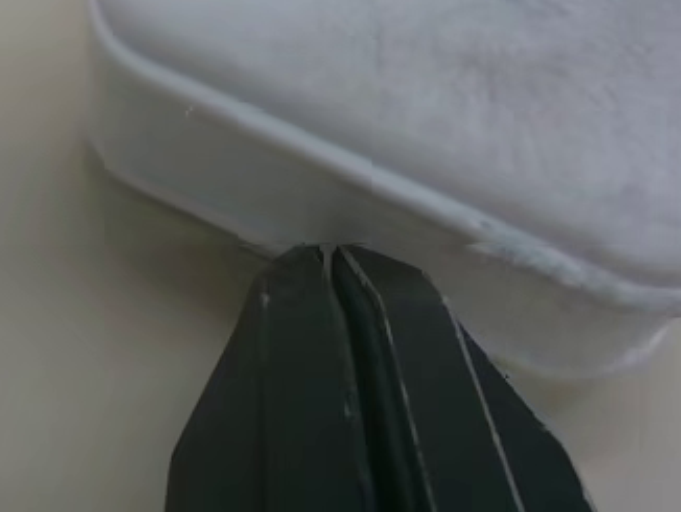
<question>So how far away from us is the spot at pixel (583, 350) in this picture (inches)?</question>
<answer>3.9</answer>
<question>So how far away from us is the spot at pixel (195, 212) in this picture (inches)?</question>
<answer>4.1</answer>
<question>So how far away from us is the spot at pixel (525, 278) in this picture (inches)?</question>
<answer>3.6</answer>
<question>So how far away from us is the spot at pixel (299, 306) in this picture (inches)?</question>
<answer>2.9</answer>
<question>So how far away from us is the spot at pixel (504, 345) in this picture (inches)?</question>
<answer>4.0</answer>
